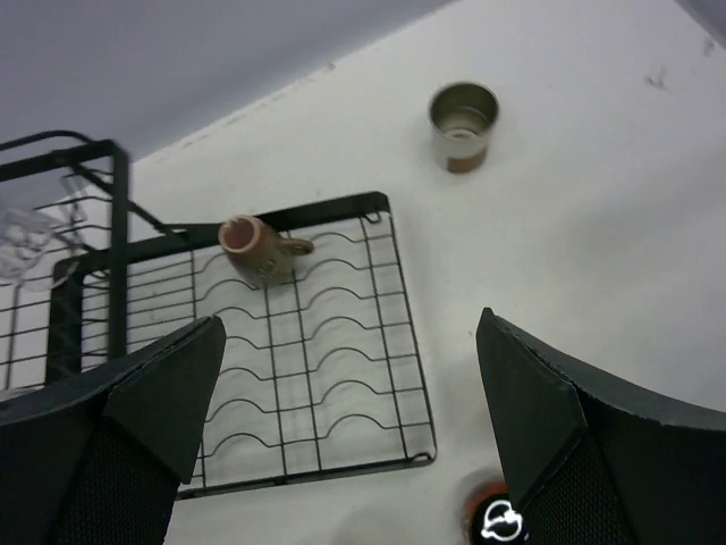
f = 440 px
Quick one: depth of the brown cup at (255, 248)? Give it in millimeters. Looks like 443 mm.
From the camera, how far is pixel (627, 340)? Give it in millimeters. It's 471 mm away.
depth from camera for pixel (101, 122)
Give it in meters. I'd say 0.597 m.
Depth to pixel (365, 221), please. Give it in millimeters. It's about 531 mm away.
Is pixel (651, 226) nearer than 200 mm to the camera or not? nope
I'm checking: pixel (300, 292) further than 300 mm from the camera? yep
